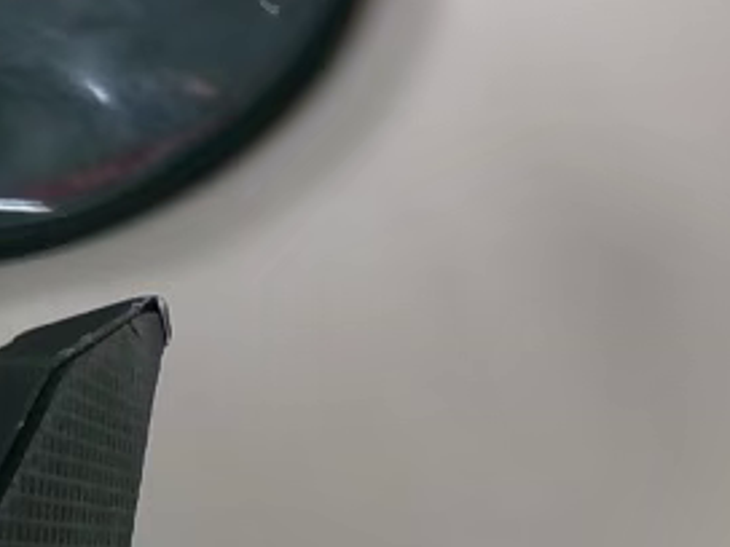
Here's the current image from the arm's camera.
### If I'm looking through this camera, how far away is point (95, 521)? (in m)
0.085 metres

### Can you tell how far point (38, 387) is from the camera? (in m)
0.076 metres

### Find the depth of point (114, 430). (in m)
0.092 metres

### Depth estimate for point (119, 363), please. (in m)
0.093 metres

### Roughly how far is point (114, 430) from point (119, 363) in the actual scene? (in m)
0.006 metres

